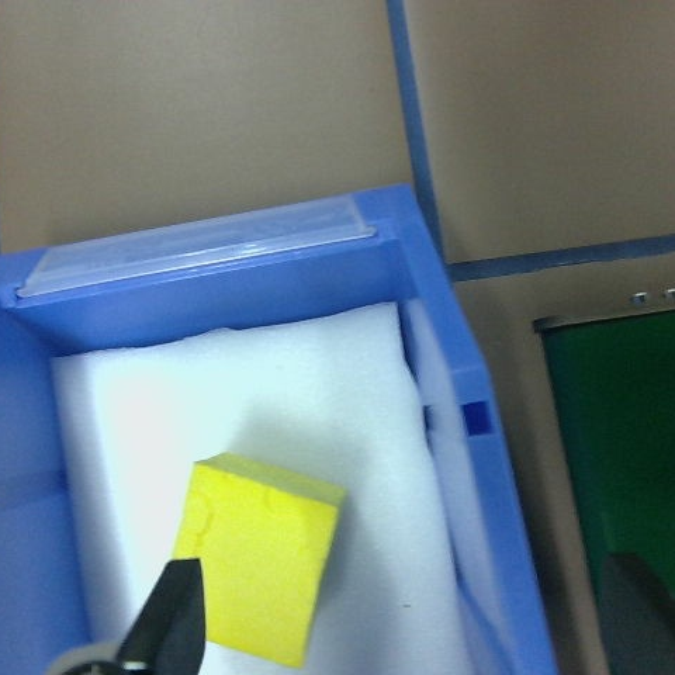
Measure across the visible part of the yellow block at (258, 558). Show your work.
Physical span ≈ 5.7 cm
Edge pixels: (178, 539), (321, 574)
Span in pixels = √((321 − 178)² + (574 − 539)²) = 147 px
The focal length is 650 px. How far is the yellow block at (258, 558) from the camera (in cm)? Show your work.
Distance = focal length × physical span / span in pixels = 650 × 5.7 / 147 = 25.2 cm
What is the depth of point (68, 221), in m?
0.353
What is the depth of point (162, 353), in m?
0.315
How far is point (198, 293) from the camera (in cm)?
29.1
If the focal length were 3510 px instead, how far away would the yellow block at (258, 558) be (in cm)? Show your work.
Distance = focal length × physical span / span in pixels = 3510 × 5.7 / 147 = 136.1 cm
